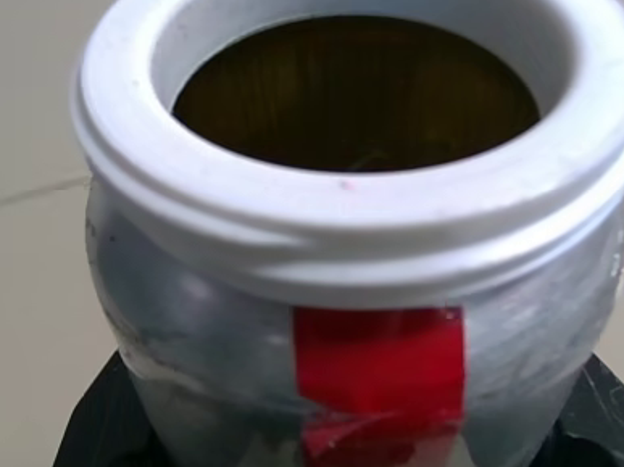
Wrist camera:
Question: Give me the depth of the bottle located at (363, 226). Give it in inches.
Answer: 2

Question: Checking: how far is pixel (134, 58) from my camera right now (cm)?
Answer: 6

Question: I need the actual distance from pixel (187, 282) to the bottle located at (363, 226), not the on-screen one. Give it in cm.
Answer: 2

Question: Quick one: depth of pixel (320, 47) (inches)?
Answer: 3

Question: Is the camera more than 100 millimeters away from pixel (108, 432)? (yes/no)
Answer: No.

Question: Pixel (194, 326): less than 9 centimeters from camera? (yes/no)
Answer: Yes.

